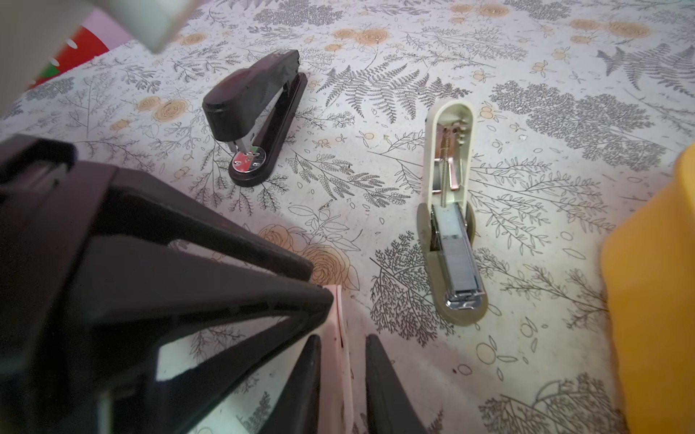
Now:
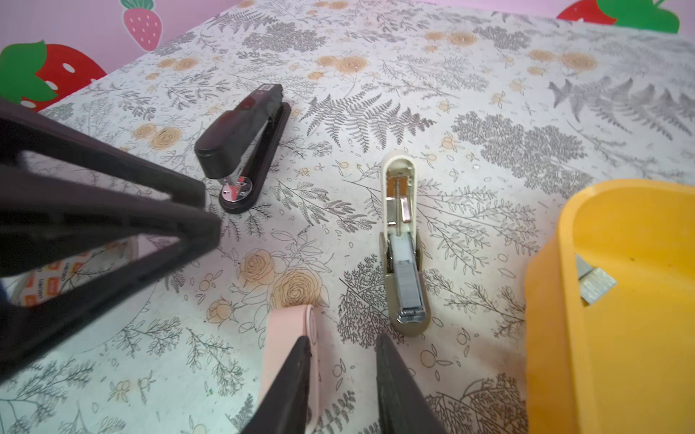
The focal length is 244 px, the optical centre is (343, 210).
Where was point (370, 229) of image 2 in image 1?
[403, 204]
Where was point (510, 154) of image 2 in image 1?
[562, 124]
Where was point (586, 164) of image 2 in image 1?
[655, 134]
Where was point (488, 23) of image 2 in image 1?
out of view
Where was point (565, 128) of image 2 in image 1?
[623, 96]
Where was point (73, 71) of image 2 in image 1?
[75, 46]
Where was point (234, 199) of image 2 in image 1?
[245, 169]
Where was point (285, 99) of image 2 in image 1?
[300, 69]
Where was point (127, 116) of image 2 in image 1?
[130, 89]
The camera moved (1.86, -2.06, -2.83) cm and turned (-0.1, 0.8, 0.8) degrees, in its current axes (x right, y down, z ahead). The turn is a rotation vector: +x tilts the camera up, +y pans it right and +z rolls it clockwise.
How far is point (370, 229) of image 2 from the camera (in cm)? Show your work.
Same point in image 1: (403, 204)
Lens distortion: small
With the camera's turn undone = (403, 204) rotated by (0.1, -0.8, -0.8) degrees = (399, 203)
Shift in x = 399 - 370 = 29 px
Pixels from centre = 399 - 343 = 56 px
Depth = (focal length * move right - pixels from centre * move ahead) / shift = (244 * 1.86 - 56 * (-2.83)) / 29 = (453.84 - (-158.48)) / 29 = 612.32 / 29 = 21.1 cm
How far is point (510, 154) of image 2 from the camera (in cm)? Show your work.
Same point in image 1: (562, 124)
Lens distortion: small
With the camera's turn undone = (562, 124) rotated by (0.1, -0.8, -0.8) degrees = (555, 122)
Shift in x = 555 - 510 = 45 px
Pixels from centre = 555 - 343 = 212 px
Depth = (focal length * move right - pixels from centre * move ahead) / shift = (244 * 1.86 - 212 * (-2.83)) / 45 = (453.84 - (-599.96)) / 45 = 1053.8 / 45 = 23.4 cm
